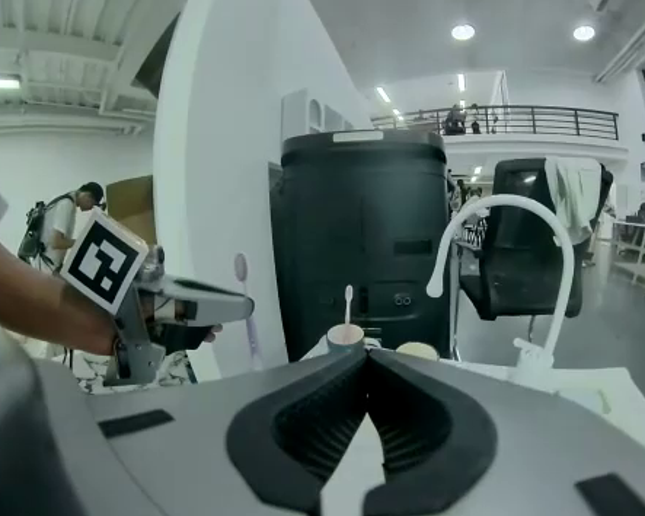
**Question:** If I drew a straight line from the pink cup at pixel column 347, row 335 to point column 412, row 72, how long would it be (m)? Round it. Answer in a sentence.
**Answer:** A string stretched from the pink cup at pixel column 347, row 335 to point column 412, row 72 would measure 6.4 m.

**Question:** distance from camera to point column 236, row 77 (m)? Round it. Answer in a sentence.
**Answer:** The depth of point column 236, row 77 is 0.5 m.

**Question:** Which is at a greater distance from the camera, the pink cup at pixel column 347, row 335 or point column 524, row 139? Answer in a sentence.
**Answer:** Ranking the pink cup at pixel column 347, row 335 and point column 524, row 139 by depth, the farther comes out as point column 524, row 139.

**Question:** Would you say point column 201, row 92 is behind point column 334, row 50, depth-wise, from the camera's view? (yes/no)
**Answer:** No

